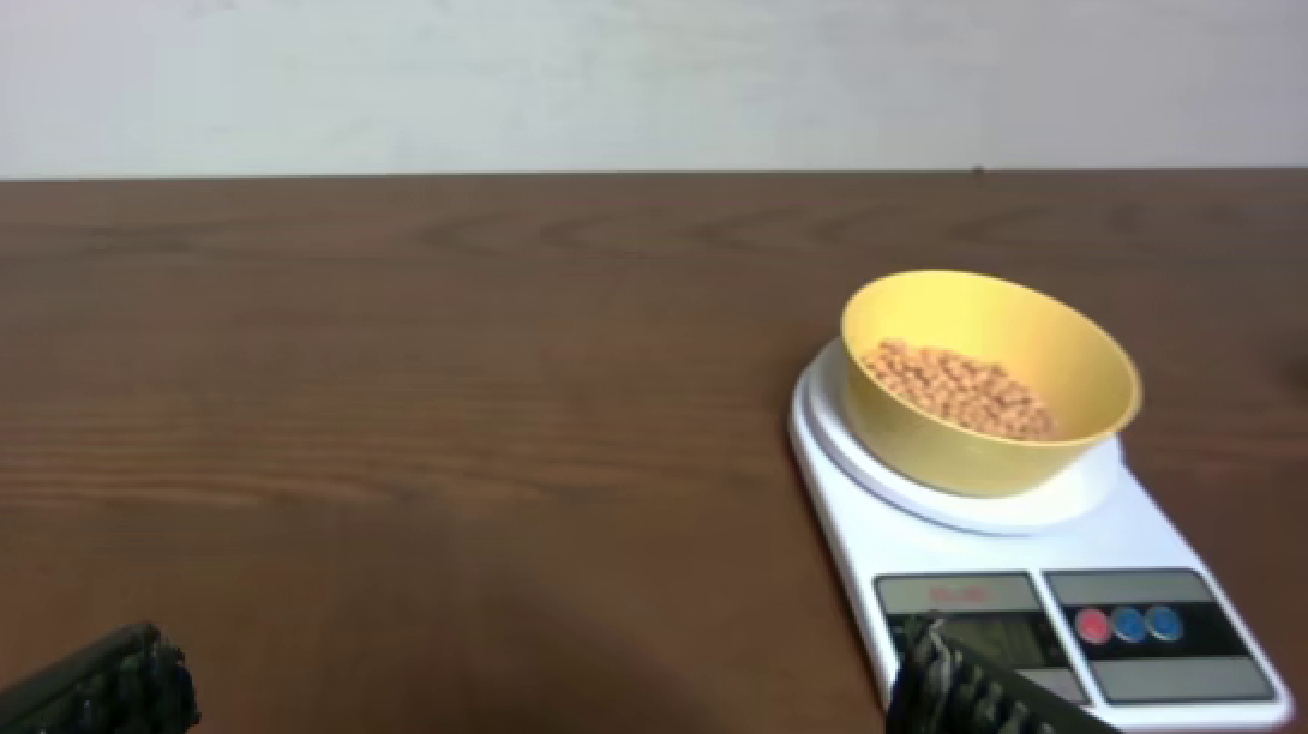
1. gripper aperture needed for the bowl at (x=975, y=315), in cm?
about 12 cm
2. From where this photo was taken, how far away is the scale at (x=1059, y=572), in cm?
about 32 cm
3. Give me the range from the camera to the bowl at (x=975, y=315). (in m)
about 0.38 m
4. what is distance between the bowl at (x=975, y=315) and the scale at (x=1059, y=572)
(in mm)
about 127 mm
